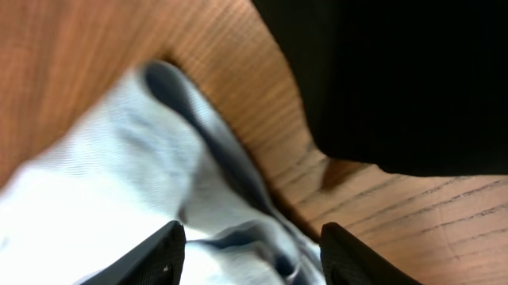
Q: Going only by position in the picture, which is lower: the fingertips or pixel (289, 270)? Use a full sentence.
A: Pixel (289, 270) is lower in the picture.
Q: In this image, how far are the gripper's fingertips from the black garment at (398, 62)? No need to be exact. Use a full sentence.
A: Right now, the black garment at (398, 62) is 7 centimeters from the gripper tips.
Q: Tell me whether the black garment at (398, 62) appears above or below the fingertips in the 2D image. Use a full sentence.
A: In the 2D image, the black garment at (398, 62) is above the fingertips.
